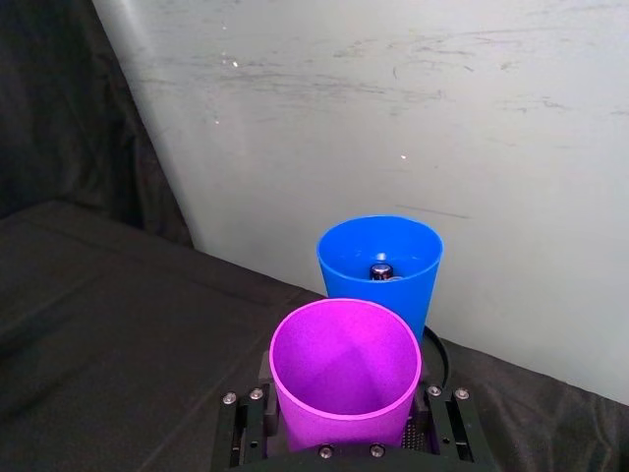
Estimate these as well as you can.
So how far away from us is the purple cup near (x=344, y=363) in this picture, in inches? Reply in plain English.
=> The camera sees the purple cup near (x=344, y=363) at a depth of 5.7 in.
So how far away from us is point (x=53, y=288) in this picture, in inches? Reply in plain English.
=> The camera sees point (x=53, y=288) at a depth of 19.6 in.
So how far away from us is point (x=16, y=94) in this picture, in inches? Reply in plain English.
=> The camera sees point (x=16, y=94) at a depth of 26.4 in.
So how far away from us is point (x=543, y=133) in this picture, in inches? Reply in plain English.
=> The camera sees point (x=543, y=133) at a depth of 19.4 in.
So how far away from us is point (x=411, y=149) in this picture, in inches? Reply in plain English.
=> The camera sees point (x=411, y=149) at a depth of 23.8 in.
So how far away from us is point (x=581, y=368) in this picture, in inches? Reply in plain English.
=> The camera sees point (x=581, y=368) at a depth of 25.8 in.
